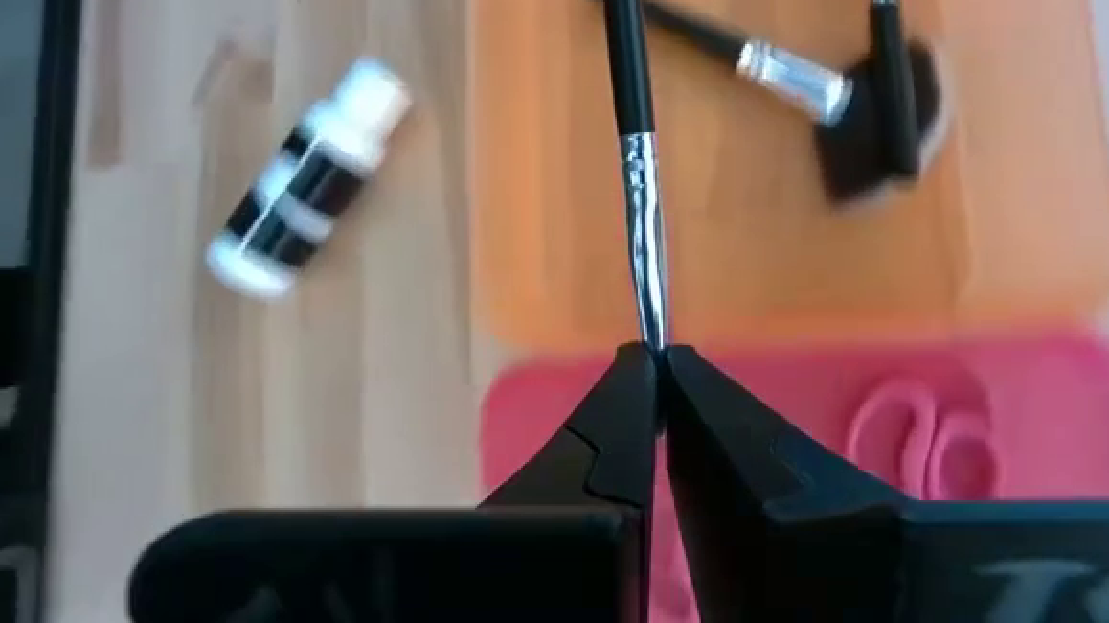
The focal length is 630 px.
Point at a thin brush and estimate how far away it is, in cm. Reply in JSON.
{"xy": [644, 184], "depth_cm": 10.1}
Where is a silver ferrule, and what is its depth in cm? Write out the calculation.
Position in the image: (811, 85)
Opposite edges: (743, 47), (845, 107)
Apparent size = sqrt((845 - 743)^2 + (107 - 47)^2) = 118 px
Actual size: about 4.6 cm
Distance from the camera = focal length * actual size / apparent size = 630 * 4.6 / 118 = 24.6 cm
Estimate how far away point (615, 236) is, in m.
0.25
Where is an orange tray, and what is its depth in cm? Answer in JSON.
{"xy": [989, 248], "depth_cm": 23.8}
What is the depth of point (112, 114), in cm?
28.4
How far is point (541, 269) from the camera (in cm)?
25.4
